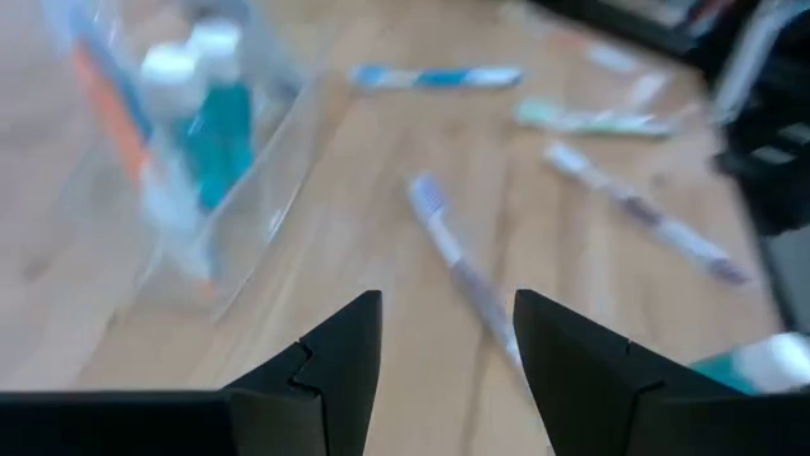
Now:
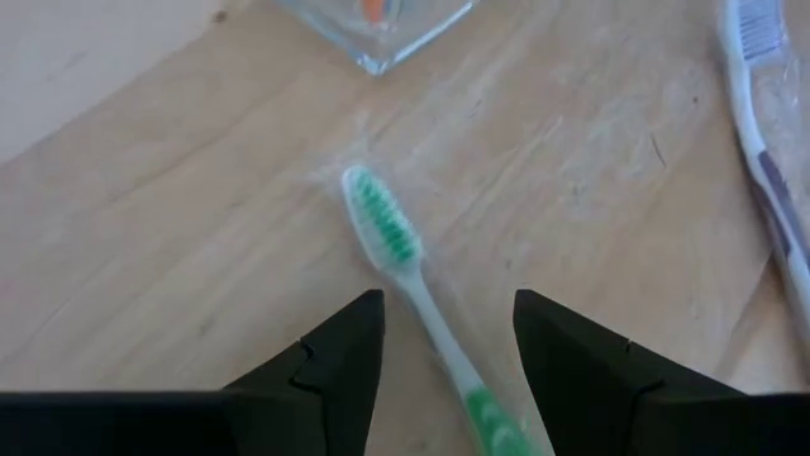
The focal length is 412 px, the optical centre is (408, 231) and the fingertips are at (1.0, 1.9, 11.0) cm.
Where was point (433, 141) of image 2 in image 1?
[262, 347]
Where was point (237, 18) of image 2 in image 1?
[125, 320]
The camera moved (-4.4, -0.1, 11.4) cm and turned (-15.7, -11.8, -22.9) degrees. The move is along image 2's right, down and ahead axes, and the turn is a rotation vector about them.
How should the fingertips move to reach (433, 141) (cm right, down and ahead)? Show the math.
In image 1: (262, 347)
Lens distortion: small
Without the rotation = (262, 347) rotated by (15.7, 11.8, 22.9) degrees = (343, 186)
Parallax in x = 343 − 433 = -90 px
Pixels from centre = 343 − 408 = -65 px
Depth = (focal length × move right − pixels from centre × move ahead) / parallax = (412 × (-4.4) − (-65) × 11.4) / (-90) = (-1812.8 − (-741)) / (-90) = -1071.8 / (-90) = 11.9 cm
Right of the camera = (x − centre x) × depth / focal length = (433 − 408) × 11.9 / 412 = 0.7 cm
Down from the camera = (y − centre y) × depth / focal length = (141 − 231) × 11.9 / 412 = -2.6 cm
Offset = (right, down, depth) − fingertips = (0.7, -2.6, 11.9) − (1.0, 1.9, 11.0) = (-0.3, -4.5, 0.9) cm
Between the fingers? no
